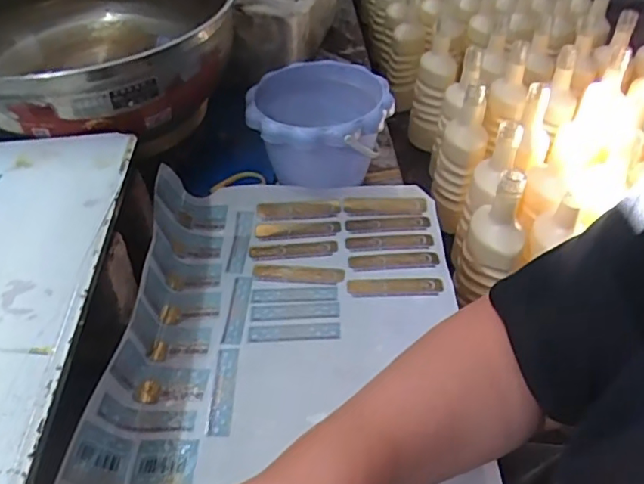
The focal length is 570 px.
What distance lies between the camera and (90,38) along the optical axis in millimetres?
694

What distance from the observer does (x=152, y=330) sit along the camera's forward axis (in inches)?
20.13

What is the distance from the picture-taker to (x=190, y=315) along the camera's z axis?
1.764ft

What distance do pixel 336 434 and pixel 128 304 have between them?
253mm

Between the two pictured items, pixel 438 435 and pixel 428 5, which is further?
pixel 428 5

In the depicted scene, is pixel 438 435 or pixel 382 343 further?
pixel 382 343

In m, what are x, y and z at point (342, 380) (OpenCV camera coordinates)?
(0.017, 0.117, 0.476)

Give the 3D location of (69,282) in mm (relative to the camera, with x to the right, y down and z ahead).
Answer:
(-177, 28, 396)

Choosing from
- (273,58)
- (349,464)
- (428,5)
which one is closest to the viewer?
(349,464)

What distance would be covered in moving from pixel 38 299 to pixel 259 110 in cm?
28.6

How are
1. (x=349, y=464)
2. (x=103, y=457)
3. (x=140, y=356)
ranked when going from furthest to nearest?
1. (x=140, y=356)
2. (x=103, y=457)
3. (x=349, y=464)

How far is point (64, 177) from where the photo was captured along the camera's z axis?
1.576 ft

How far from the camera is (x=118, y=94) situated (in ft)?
1.659

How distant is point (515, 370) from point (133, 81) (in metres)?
0.396

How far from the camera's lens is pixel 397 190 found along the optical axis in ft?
2.099

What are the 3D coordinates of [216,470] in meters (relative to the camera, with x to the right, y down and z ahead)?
(-0.080, 0.172, 0.428)

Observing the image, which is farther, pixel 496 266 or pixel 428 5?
pixel 428 5

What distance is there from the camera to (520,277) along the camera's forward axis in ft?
1.240

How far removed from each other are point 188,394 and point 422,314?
22.1 centimetres

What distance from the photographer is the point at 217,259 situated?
58.9cm

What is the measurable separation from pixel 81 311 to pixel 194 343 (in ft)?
0.489

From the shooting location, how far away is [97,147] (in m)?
0.507

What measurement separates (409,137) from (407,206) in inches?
23.82
